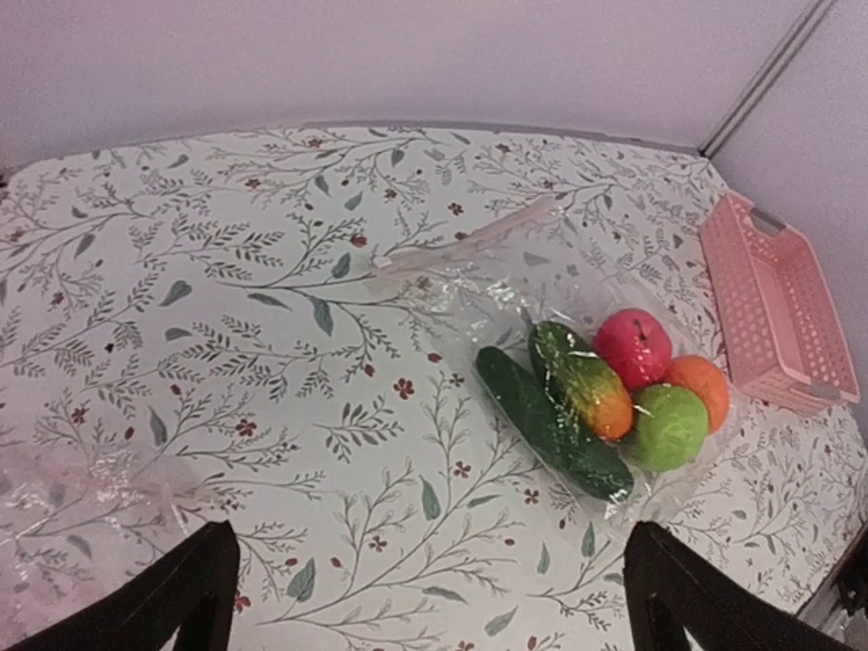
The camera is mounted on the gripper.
How wide does the dark green cucumber @ x=564, y=444 measure in inches? -> The real width of the dark green cucumber @ x=564, y=444 is roughly 1.4 inches.
Between the basket @ x=766, y=335 and the dark green cucumber @ x=564, y=444, how far is it in inches? -> Between the dark green cucumber @ x=564, y=444 and the basket @ x=766, y=335, the distance is 11.9 inches.
Which is at less depth: the basket @ x=766, y=335 or the dark green cucumber @ x=564, y=444? -> Comparing how far the basket @ x=766, y=335 and the dark green cucumber @ x=564, y=444 are from the camera, the nearer is the dark green cucumber.
